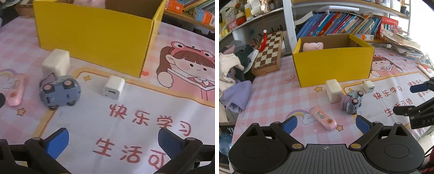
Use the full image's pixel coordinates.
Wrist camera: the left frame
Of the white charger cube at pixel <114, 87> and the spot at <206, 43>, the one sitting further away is the spot at <206, 43>.
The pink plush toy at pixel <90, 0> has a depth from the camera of 33.8 centimetres.
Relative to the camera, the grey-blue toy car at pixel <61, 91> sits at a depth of 22.6 centimetres.
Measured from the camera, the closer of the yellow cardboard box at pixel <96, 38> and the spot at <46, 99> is the spot at <46, 99>.
